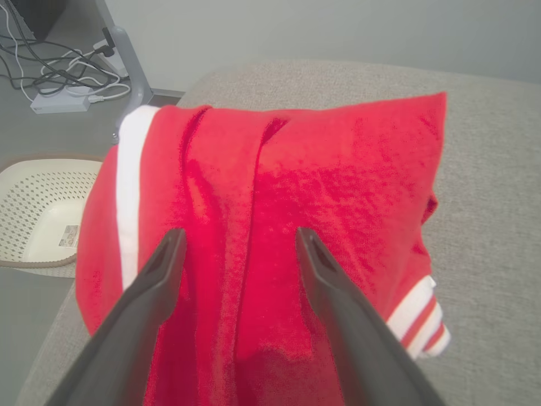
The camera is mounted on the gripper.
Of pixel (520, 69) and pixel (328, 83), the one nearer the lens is pixel (328, 83).
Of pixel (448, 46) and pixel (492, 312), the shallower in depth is pixel (492, 312).
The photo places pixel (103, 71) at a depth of 85 cm.
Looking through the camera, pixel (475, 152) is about 24 cm away.
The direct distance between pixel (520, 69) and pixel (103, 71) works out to 106 cm.
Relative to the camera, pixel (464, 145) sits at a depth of 25 cm.
